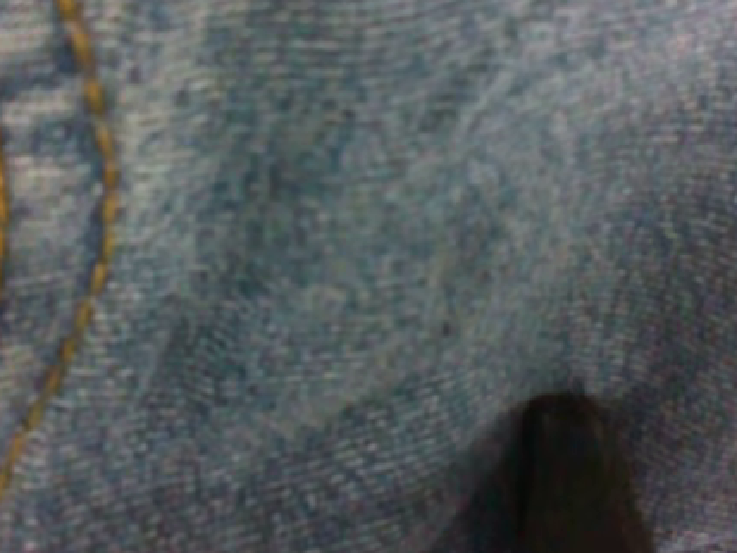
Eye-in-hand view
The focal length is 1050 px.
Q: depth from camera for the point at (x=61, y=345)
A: 9.1 cm
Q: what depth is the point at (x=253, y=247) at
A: 9.3 cm
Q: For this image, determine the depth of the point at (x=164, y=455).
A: 9.7 cm
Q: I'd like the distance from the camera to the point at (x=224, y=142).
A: 9.0 cm
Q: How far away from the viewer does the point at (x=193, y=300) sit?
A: 9.4 cm
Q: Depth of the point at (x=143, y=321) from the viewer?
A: 9.3 cm
